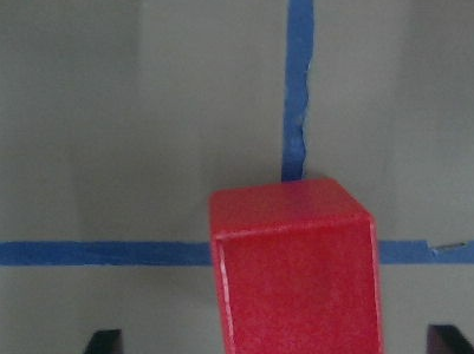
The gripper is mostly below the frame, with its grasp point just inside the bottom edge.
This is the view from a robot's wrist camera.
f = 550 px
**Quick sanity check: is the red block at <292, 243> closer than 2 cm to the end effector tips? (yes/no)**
No

